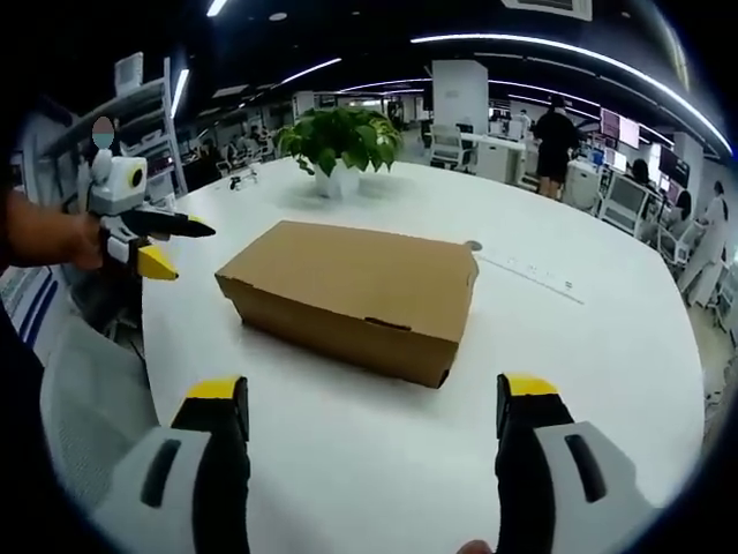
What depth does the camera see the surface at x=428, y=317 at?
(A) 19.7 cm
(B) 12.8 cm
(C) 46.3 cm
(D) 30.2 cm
(A)
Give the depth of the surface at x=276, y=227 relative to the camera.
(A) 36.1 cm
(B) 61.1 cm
(A)
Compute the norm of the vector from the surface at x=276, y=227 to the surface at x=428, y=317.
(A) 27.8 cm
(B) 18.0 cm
(A)
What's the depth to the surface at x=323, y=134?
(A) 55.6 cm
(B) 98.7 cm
(A)
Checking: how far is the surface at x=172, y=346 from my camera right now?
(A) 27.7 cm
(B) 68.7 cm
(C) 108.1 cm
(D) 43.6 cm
(A)
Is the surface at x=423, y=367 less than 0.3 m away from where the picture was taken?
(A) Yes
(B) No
(A)
